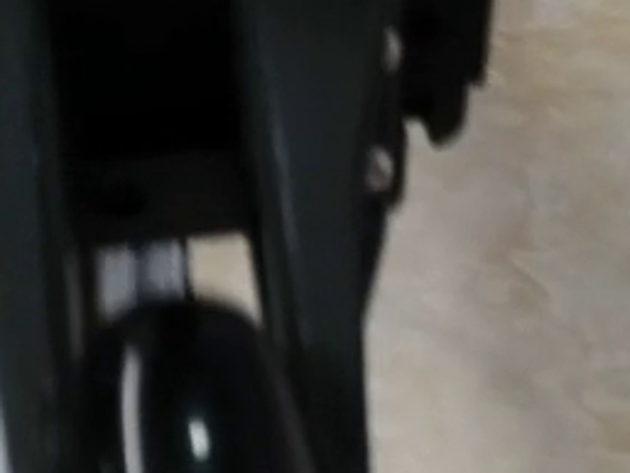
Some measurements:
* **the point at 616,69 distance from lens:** 48.3 centimetres.
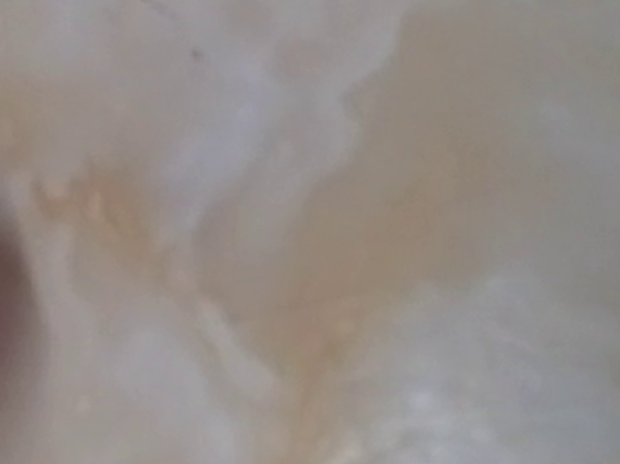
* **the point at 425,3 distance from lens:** 14.0 centimetres.
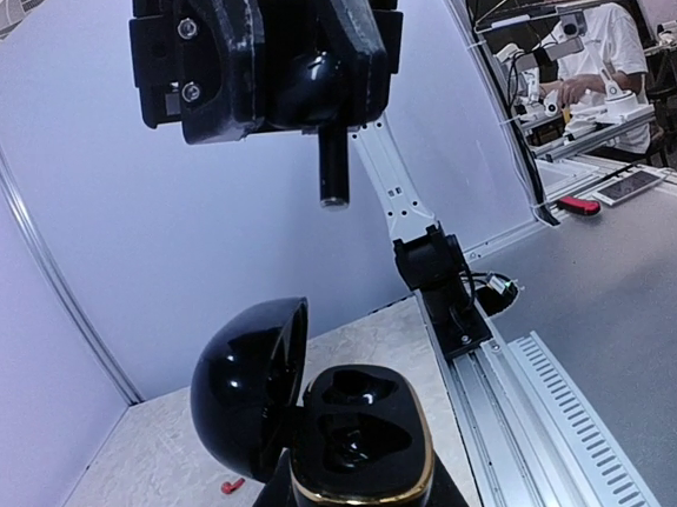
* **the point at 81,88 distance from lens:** 70.9 centimetres.
